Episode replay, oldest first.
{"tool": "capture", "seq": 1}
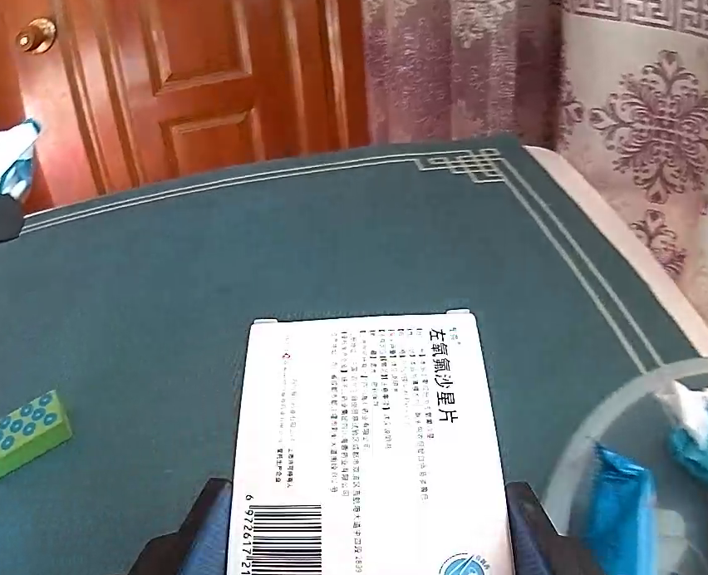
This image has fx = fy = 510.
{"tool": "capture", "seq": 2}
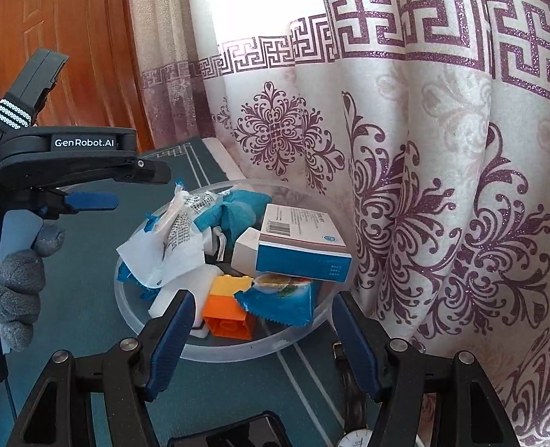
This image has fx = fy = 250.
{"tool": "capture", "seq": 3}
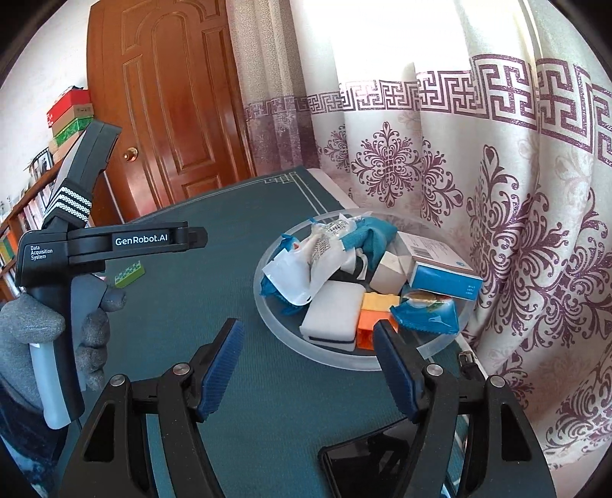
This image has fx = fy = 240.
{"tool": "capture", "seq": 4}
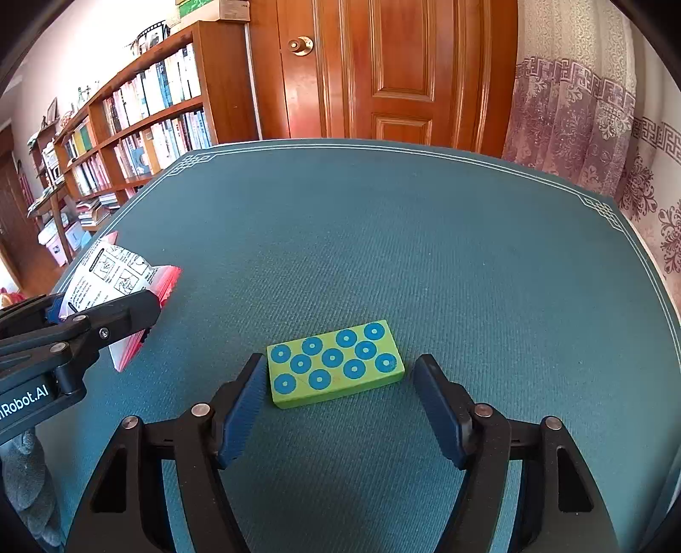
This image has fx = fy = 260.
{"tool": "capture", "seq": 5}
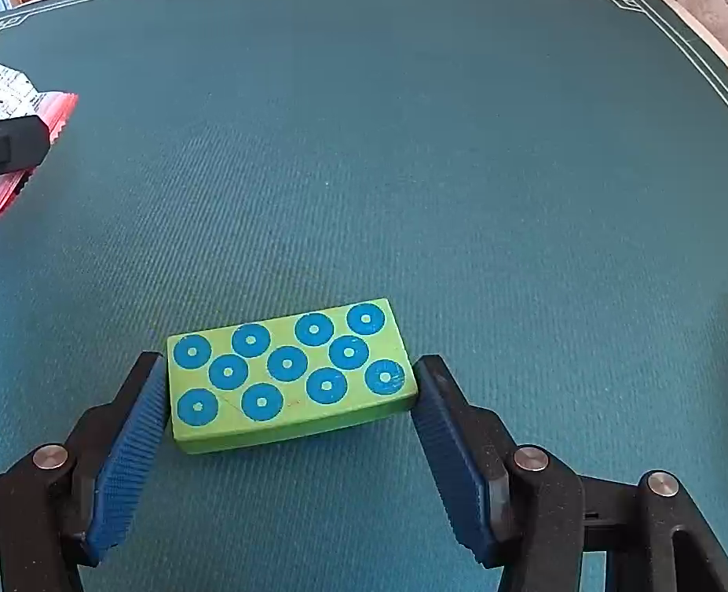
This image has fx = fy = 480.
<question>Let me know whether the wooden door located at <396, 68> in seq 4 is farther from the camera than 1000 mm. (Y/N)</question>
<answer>N</answer>
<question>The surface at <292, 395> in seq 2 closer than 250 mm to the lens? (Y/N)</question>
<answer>Y</answer>
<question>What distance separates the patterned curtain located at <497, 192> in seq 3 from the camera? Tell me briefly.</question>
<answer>Roughly 123 mm from the viewpoint.</answer>
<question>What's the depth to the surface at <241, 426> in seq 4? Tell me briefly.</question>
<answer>Roughly 76 mm.</answer>
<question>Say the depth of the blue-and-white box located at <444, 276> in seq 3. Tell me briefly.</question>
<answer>Approximately 154 mm.</answer>
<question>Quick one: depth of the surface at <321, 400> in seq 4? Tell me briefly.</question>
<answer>Close to 110 mm.</answer>
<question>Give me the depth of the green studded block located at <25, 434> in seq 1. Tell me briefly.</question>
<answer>Around 227 mm.</answer>
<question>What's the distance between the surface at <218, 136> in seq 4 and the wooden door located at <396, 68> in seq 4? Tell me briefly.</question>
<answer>It comes to 569 mm.</answer>
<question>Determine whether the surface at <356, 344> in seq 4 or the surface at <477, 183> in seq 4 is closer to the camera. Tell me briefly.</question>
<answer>Looks like the surface at <356, 344> in seq 4.</answer>
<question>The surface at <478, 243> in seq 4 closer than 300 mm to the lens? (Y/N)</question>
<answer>Y</answer>
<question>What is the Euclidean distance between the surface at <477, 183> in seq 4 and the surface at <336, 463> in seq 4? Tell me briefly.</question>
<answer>It's about 281 mm.</answer>
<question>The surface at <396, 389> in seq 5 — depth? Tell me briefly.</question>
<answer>The depth is 115 mm.</answer>
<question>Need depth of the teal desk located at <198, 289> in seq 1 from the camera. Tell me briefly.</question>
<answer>339 mm, roughly.</answer>
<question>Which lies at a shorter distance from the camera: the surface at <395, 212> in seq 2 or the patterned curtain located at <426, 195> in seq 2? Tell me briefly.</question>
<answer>The patterned curtain located at <426, 195> in seq 2 is nearer.</answer>
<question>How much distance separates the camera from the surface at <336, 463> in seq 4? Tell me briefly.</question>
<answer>About 96 mm from the camera.</answer>
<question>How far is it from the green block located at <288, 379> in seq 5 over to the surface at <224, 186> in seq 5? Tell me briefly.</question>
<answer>Roughly 119 mm.</answer>
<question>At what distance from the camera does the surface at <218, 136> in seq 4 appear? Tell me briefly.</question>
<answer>632 mm.</answer>
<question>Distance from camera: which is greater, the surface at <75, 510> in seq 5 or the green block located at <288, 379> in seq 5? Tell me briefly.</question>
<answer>That would be the green block located at <288, 379> in seq 5.</answer>
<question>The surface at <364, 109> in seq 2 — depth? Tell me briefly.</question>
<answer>It's about 118 mm away.</answer>
